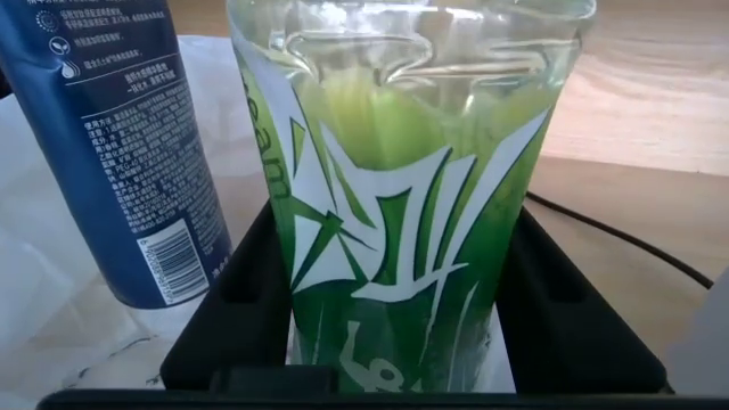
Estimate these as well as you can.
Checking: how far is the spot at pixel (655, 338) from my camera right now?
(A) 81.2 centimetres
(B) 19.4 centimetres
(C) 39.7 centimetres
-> B
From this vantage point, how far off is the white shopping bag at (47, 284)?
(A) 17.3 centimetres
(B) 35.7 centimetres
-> A
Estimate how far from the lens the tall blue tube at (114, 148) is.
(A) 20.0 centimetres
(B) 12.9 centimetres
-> B
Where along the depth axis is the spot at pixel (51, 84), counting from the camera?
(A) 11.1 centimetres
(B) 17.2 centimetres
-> A
